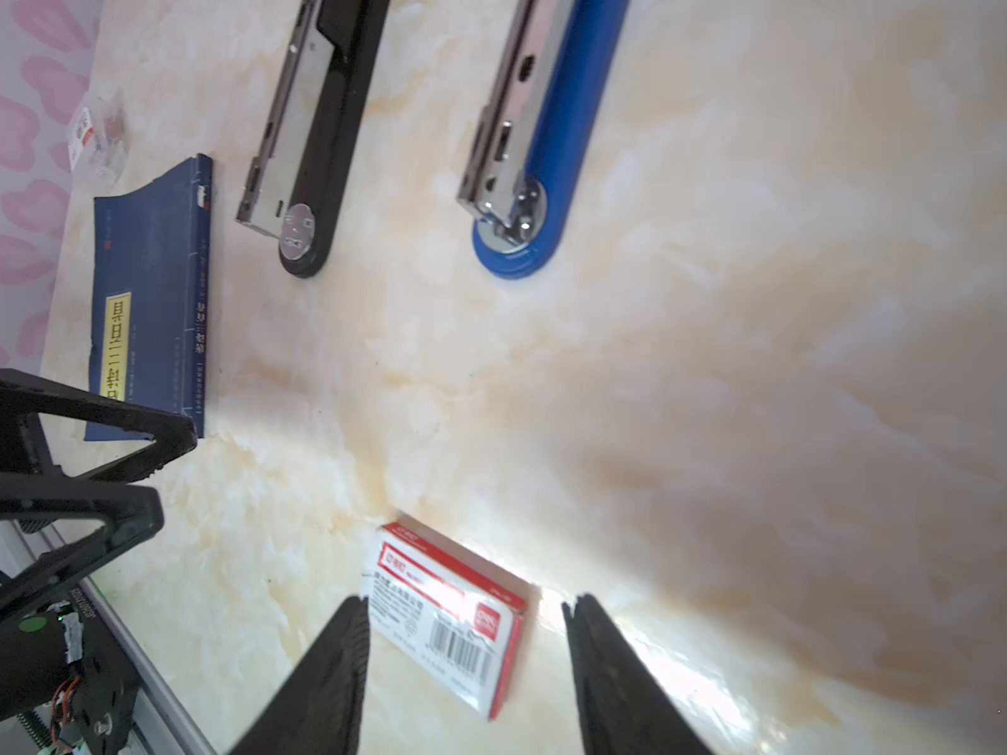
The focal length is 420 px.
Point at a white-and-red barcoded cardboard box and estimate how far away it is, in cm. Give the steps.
Location: (445, 611)
Edge pixels: (373, 550), (514, 659)
Apparent span = √((514 - 373)² + (659 - 550)²) = 178 px
Physical span ≈ 6.9 cm
Distance = focal length · physical span / apparent span = 420 · 6.9 / 178 = 16.3 cm
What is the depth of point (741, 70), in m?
0.13
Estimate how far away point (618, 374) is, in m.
0.14
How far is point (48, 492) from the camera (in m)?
0.13
